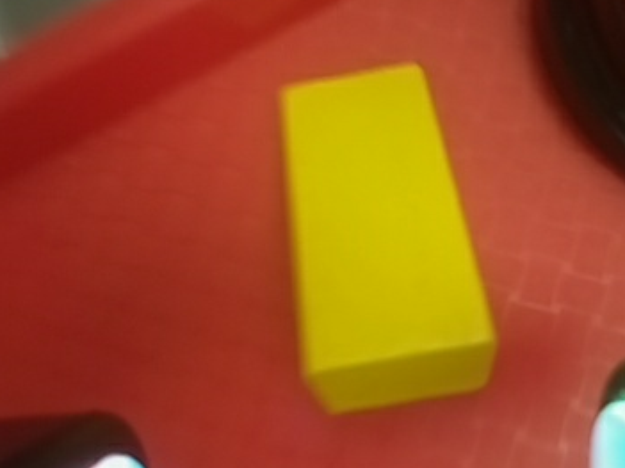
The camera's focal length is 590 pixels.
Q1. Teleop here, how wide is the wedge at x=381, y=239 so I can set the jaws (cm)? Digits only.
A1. 3

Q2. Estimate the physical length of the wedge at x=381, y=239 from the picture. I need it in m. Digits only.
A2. 0.06

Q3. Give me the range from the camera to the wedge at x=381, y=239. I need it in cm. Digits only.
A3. 10

